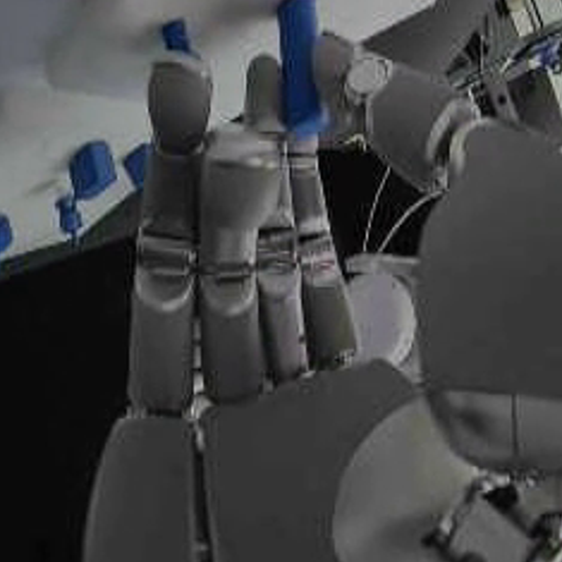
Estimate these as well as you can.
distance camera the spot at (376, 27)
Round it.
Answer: 17 cm.
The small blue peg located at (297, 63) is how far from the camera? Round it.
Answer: 10 cm.
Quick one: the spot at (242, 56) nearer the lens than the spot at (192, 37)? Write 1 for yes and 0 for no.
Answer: 0
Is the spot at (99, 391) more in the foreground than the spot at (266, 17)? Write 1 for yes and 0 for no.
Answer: 0
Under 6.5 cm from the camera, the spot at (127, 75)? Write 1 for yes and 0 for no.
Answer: 0
